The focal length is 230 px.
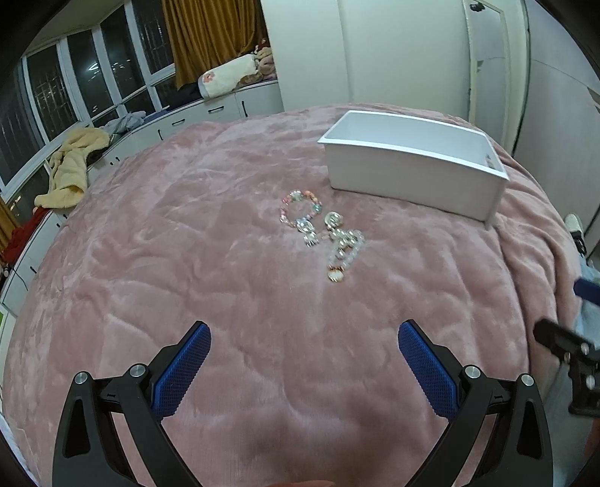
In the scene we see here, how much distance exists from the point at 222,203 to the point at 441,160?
369mm

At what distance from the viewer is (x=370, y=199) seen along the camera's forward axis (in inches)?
14.24

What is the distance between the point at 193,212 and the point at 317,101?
1100 mm

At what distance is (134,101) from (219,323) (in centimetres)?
294.1

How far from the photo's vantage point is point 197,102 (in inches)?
55.04

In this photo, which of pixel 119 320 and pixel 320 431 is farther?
pixel 119 320

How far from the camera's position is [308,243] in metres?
0.323

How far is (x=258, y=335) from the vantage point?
244mm

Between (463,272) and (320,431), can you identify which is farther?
(463,272)

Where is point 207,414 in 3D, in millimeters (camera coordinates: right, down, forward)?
(-103, 185, 186)

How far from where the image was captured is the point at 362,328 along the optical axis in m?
0.233

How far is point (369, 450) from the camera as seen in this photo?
0.483 feet

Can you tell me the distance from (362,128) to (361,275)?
0.328 m

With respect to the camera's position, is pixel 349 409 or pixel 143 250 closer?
pixel 349 409

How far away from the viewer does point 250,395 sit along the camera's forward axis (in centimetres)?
20.2

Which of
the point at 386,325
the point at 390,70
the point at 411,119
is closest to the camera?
the point at 386,325

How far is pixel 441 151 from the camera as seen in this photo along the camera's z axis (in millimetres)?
380

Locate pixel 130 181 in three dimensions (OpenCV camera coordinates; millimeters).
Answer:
(-467, -181, 498)

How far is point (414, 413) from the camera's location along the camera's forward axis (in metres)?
0.162

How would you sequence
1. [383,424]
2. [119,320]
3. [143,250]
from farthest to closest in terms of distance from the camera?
[143,250] > [119,320] > [383,424]

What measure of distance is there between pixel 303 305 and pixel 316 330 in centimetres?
3.5

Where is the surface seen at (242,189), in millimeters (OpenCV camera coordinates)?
(-111, -104, 430)

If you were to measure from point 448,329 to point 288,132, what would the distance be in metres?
0.596
